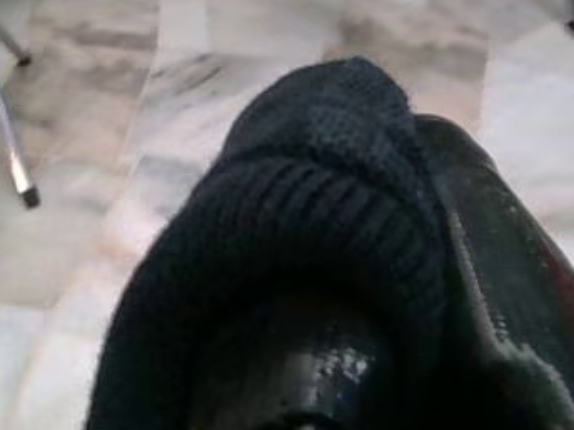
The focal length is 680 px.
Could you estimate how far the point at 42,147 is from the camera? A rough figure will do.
1.2 metres.
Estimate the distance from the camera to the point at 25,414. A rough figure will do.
0.9 metres.
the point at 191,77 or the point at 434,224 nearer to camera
The point at 434,224.
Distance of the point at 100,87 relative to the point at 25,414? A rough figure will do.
0.7 metres.
